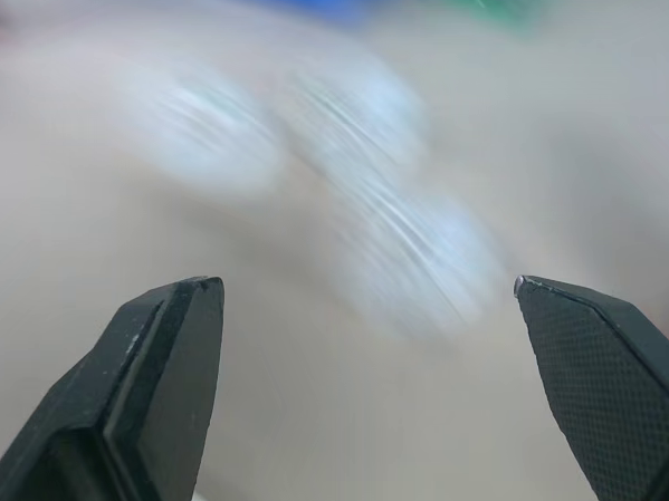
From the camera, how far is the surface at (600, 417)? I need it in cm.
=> It's roughly 7.3 cm from the lens.
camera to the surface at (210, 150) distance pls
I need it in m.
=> The surface at (210, 150) sits about 0.237 m away.
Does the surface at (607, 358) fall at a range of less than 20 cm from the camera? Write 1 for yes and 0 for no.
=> 1
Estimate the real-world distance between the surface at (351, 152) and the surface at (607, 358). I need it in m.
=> approx 0.192 m
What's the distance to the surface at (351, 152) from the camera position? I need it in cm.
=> 24.5 cm from the camera.
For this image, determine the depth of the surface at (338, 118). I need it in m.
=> 0.260 m, roughly.
